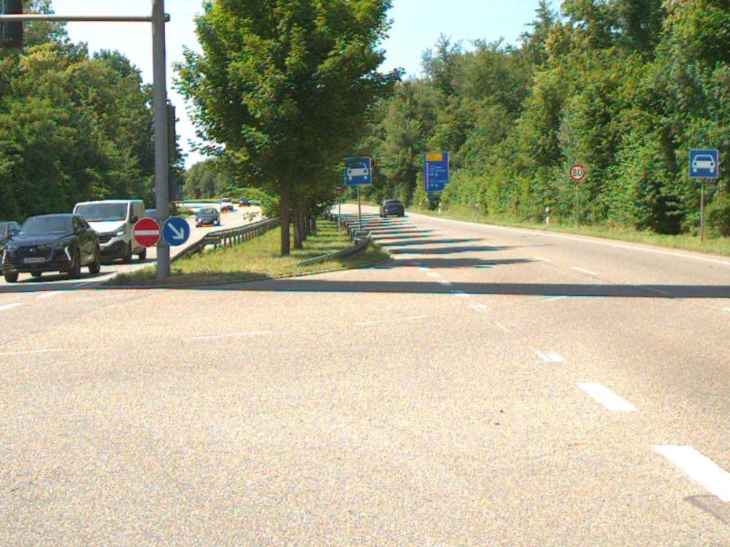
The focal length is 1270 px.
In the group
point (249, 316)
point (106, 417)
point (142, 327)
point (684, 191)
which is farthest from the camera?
point (684, 191)

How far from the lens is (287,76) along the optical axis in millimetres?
32803

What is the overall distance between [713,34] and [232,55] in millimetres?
17611

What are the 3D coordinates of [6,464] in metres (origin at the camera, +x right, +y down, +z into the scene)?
(-2.18, 1.11, 7.63)

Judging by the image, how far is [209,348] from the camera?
14.0 m

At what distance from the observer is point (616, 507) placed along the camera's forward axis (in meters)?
6.78

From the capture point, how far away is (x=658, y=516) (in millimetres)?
6620

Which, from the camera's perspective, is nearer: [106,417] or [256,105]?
[106,417]

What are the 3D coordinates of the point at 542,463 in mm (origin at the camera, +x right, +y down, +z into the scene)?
(1069, 1095, 7909)

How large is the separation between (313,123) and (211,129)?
113 inches

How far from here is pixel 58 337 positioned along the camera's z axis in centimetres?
1521

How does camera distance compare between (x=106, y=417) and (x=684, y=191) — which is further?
(x=684, y=191)

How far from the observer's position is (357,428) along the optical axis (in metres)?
8.97

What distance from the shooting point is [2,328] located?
648 inches

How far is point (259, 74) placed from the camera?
34321mm

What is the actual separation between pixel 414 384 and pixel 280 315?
23.6 ft

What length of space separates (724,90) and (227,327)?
1154 inches

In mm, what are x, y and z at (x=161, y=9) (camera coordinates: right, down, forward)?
(-4239, -5246, 26034)

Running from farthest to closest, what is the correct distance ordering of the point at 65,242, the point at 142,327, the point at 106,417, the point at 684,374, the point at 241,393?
the point at 65,242
the point at 142,327
the point at 684,374
the point at 241,393
the point at 106,417

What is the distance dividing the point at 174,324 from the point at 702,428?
30.0 feet

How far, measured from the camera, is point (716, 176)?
40.2 m

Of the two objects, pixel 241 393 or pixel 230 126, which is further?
pixel 230 126

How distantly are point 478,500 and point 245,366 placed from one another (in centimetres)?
572
